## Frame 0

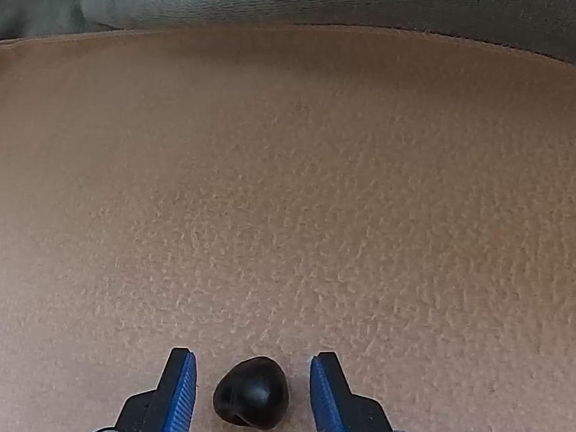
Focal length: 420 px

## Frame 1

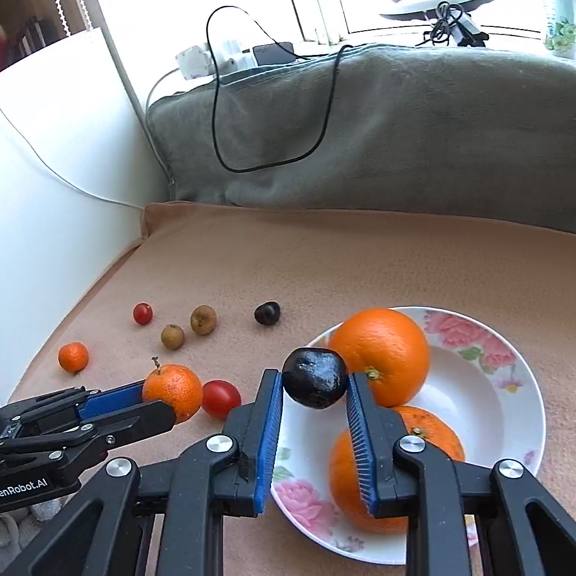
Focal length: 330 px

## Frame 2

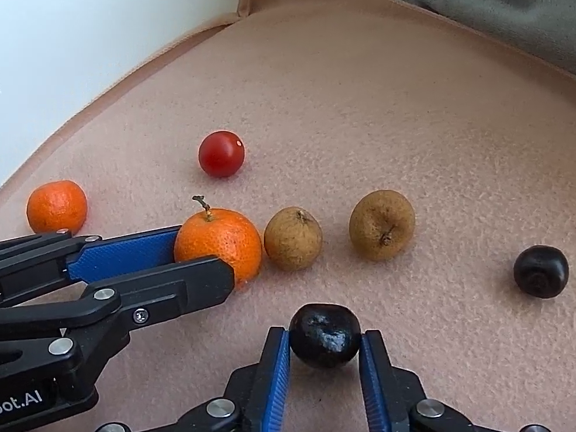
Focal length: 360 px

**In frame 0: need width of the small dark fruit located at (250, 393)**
About 23mm.

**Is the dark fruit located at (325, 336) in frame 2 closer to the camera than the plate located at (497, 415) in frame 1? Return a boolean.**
True

